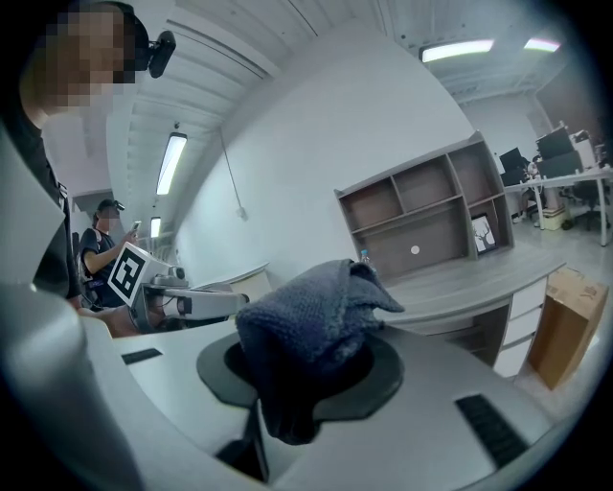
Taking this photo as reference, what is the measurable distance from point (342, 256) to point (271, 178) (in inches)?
35.33

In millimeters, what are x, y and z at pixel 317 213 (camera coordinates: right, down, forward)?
(99, -210, 1056)

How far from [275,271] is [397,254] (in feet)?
3.481

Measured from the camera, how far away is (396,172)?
0.623 metres

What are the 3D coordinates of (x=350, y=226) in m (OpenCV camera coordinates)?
(0.268, -0.087, 0.823)

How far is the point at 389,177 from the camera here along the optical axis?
656 millimetres

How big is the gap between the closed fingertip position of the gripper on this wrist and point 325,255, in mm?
994

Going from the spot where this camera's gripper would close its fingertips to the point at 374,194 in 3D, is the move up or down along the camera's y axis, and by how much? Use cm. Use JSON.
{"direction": "up", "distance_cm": 34.5}

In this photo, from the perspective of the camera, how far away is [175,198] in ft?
8.128

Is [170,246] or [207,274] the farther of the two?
[170,246]

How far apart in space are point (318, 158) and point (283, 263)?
926 millimetres

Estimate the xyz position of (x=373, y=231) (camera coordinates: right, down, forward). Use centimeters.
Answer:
(43.3, -6.4, 85.9)

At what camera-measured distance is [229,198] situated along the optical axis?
1595 millimetres

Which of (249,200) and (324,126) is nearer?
(324,126)

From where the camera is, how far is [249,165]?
4.378 ft

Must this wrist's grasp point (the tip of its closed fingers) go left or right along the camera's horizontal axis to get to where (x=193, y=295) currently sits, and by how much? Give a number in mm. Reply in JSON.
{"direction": "left", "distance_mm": 123}

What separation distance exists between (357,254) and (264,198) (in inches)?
37.87

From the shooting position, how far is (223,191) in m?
1.642

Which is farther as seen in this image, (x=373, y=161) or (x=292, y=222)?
(x=292, y=222)

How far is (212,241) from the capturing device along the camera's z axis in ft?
6.649

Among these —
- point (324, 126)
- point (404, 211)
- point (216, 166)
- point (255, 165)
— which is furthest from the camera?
point (216, 166)

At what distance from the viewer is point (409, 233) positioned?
29.48 inches

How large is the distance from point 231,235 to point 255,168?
2.851ft

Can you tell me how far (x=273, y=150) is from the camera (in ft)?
3.778

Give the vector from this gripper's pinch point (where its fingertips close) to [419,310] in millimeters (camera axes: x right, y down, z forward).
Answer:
(434, 202, 320)

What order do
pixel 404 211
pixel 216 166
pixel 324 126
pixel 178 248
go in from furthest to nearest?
pixel 178 248, pixel 216 166, pixel 324 126, pixel 404 211

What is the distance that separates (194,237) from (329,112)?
2.941 metres
